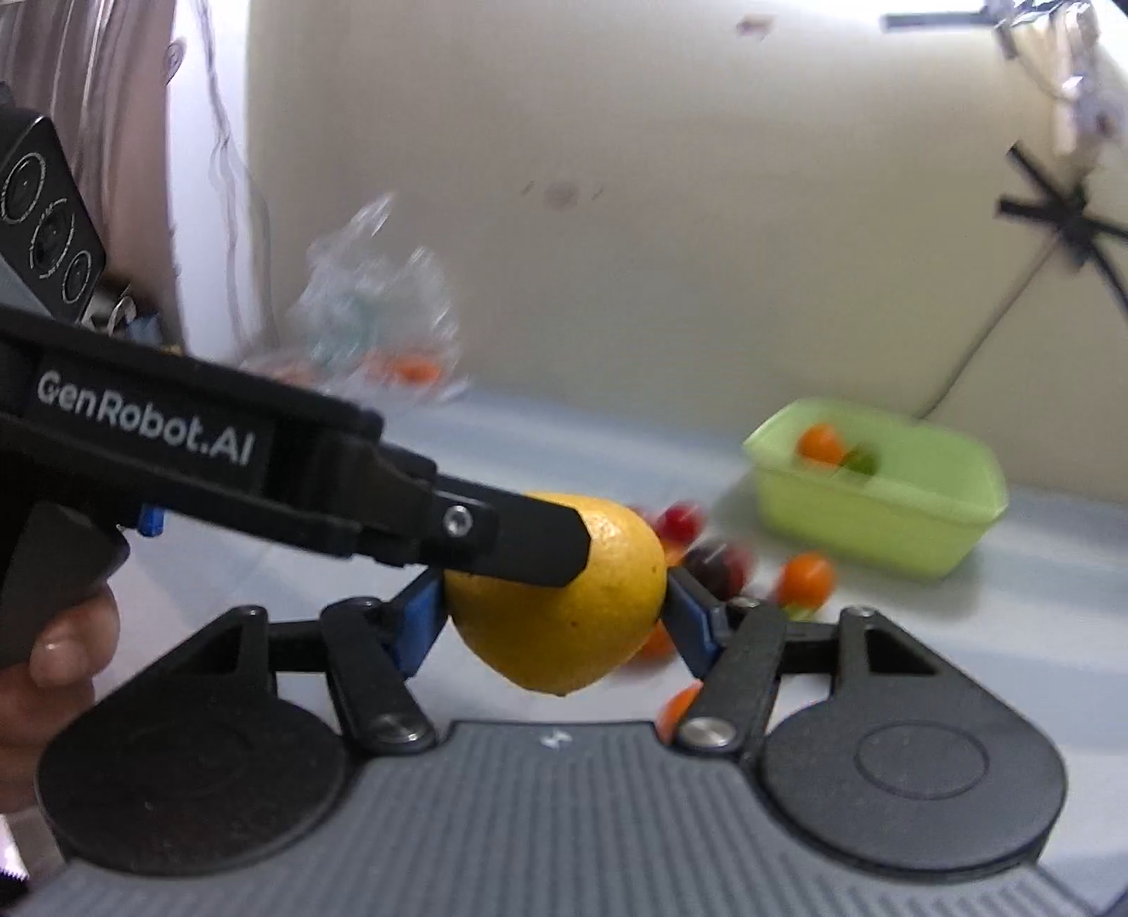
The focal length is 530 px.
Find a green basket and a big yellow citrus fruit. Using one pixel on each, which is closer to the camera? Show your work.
Green basket: pixel (922, 469), depth ≈ 36.1 cm
Big yellow citrus fruit: pixel (554, 641), depth ≈ 11.9 cm
Comparison: 11.9 < 36.1
Answer: big yellow citrus fruit
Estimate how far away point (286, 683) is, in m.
0.206
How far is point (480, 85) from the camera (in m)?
0.484
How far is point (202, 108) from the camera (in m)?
0.577
